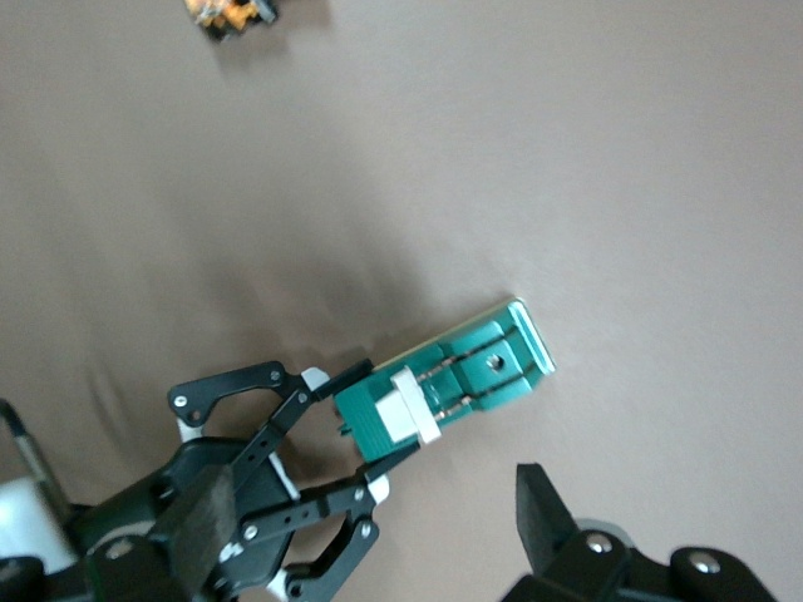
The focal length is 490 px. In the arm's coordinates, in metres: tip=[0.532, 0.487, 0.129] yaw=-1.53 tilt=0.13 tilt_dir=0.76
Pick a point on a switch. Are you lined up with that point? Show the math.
Switch: pixel (467, 376)
Where the gripper would land: (398, 411)
Error right in the picture ≈ 0.037 m
Error up in the picture ≈ 0.021 m
Picture right, in the arm's axes = (cos(yaw), sin(yaw)) = (cos(-1.53), sin(-1.53)) = (0.041, -0.999)
Picture up, in the arm's axes = (-sin(yaw), cos(yaw)) = (0.999, 0.041)
Move = error right * picture right + error up * picture up = 0.037 * (0.041, -0.999) + 0.021 * (0.999, 0.041) = (0.022, -0.036) m
Target = tip + move = (0.532, 0.487) + (0.022, -0.036) = (0.554, 0.451) m
Distance to move = sqrt(0.022^2 + (-0.036)^2) = 0.042 m
Lined up (within 0.02 m)? 0.042 >= 0.02, so no
